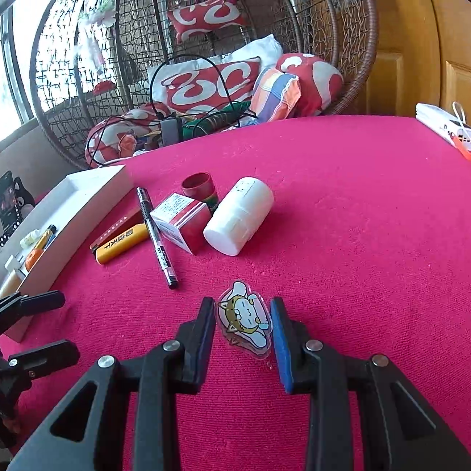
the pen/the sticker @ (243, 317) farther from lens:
the pen
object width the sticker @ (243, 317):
0.028 m
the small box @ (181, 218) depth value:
0.170 m
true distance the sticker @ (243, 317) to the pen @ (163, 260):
0.091 m
